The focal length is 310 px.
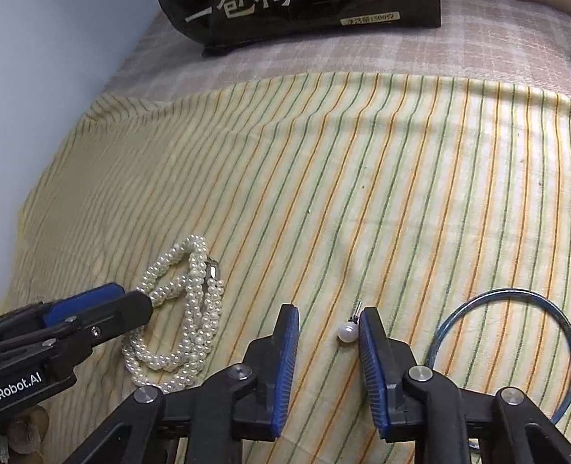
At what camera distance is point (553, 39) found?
13.9 centimetres

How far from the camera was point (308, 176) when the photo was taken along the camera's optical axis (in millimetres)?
161

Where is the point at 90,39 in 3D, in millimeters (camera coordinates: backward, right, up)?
(-315, -290, 271)

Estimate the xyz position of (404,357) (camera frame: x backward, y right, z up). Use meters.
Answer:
(-0.085, 0.036, -0.039)

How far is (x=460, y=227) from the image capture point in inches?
4.76

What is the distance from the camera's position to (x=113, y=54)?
357 millimetres

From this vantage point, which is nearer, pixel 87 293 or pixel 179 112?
pixel 87 293

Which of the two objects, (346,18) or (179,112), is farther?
(179,112)

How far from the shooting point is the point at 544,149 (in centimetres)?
11.4

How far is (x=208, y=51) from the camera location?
27.3cm

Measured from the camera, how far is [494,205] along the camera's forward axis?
11.8 cm

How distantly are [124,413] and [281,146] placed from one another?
154 millimetres

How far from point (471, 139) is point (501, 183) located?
29 mm

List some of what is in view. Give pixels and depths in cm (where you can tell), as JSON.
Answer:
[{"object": "necklace", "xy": [183, 311]}, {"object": "thin blue bangle", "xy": [505, 354]}, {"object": "small pearl earring", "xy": [348, 331], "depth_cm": 12.1}]

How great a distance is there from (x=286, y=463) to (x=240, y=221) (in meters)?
0.12

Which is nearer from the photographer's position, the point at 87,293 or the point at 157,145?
the point at 87,293

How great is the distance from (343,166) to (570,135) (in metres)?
0.13

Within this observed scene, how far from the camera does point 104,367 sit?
0.17m
